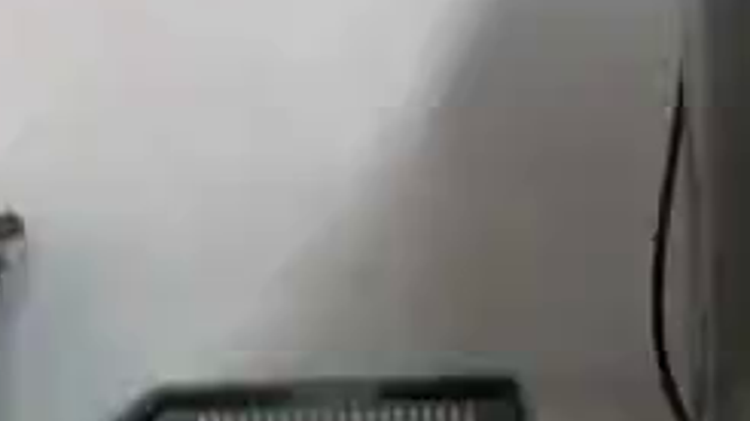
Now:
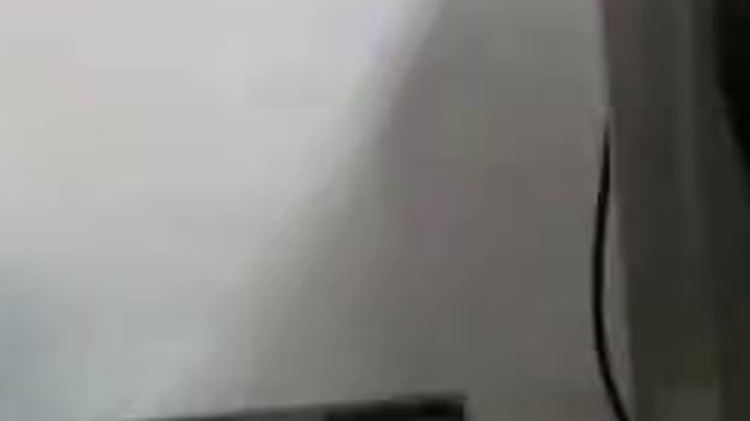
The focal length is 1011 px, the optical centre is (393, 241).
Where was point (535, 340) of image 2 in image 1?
[589, 324]
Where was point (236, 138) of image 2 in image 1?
[297, 106]
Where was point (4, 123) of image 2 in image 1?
[67, 81]
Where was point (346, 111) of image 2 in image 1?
[409, 83]
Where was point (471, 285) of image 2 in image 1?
[527, 265]
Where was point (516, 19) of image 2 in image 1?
out of view
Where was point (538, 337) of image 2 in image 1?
[592, 321]
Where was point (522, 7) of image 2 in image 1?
out of view
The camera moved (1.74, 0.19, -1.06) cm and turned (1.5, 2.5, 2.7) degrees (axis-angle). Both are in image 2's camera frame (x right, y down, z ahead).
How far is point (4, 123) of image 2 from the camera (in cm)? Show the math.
Same point in image 1: (67, 81)
Lens distortion: small
Without the rotation = (67, 81) rotated by (-1.5, -2.5, -2.7) degrees = (12, 123)
Disparity in x = 12 − 4 = 8 px, too small to triangulate
Depth ≈ 148.1 cm
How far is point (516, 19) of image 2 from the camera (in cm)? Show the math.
Same point in image 1: out of view, so can't triangulate
Depth ≈ 128.4 cm
